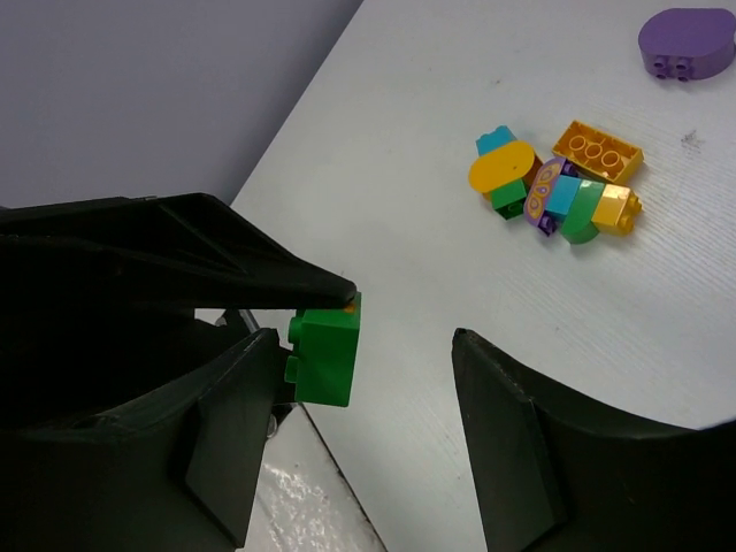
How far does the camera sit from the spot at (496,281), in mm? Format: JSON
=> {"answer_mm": 419}
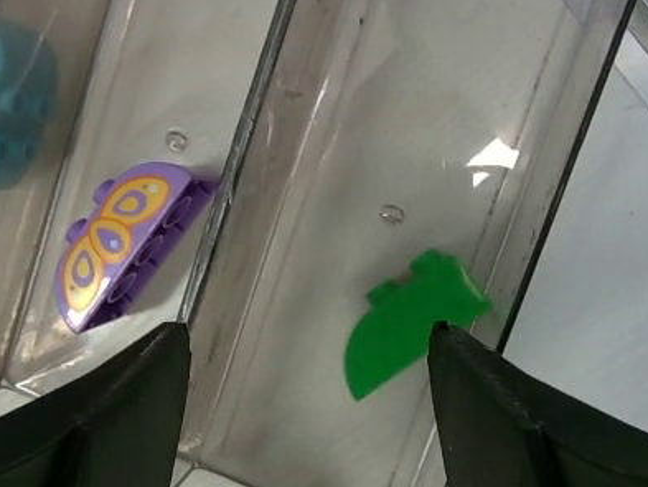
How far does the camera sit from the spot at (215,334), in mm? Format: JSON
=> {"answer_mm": 200}
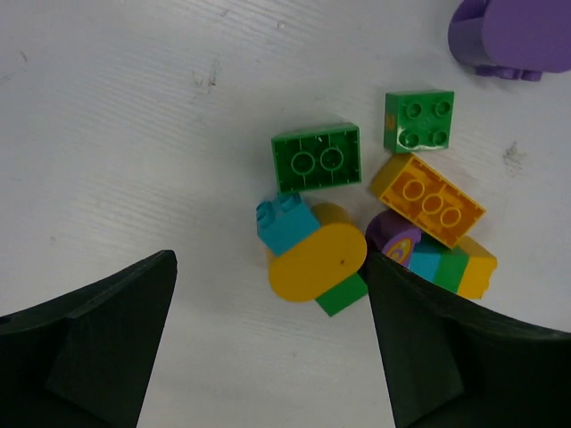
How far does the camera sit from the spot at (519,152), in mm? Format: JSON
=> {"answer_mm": 221}
